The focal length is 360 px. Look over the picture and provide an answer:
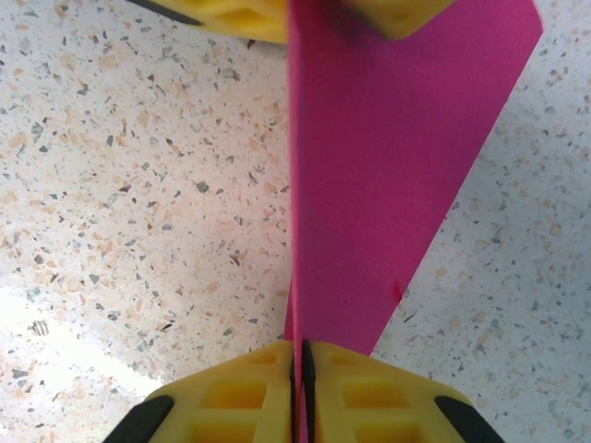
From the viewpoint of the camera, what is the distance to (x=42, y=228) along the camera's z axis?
10.6cm

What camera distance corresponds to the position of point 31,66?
107mm

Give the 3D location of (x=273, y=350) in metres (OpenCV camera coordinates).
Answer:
(-0.005, 0.029, 0.082)

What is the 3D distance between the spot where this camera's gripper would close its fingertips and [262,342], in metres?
0.022

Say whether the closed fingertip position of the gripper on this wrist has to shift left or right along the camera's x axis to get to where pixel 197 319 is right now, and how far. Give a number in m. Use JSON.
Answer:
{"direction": "left", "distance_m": 0.032}

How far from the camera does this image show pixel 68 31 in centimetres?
10.9

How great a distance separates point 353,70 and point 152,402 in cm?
10.2

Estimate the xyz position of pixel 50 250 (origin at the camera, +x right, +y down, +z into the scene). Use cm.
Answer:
(-7.3, 0.7, 10.6)

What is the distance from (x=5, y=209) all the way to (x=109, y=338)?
48 mm

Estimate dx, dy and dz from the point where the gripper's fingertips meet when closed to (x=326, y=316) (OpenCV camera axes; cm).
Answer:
(0.7, -0.7, 1.5)

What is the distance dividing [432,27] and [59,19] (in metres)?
0.117

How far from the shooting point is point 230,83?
0.114 meters

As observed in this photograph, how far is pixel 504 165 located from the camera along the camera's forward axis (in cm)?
12.3

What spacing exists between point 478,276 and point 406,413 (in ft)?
0.253

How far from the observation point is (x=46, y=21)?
0.355 ft

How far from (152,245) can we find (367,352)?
0.243 feet

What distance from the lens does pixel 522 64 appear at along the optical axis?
125mm

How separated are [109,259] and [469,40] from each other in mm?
135

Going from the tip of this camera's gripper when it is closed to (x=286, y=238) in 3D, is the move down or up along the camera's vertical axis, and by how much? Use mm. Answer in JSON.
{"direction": "up", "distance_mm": 30}

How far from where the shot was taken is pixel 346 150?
113mm

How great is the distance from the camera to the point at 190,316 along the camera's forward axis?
0.109m

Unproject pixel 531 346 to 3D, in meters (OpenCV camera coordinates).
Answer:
(0.080, 0.041, 0.121)
